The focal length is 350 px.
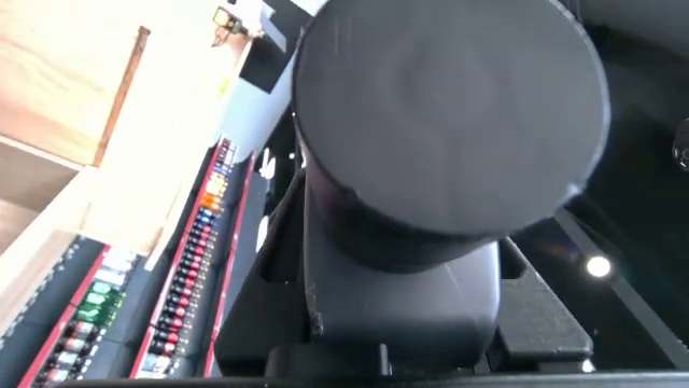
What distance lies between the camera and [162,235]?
30.67 inches

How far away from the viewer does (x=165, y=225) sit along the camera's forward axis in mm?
773
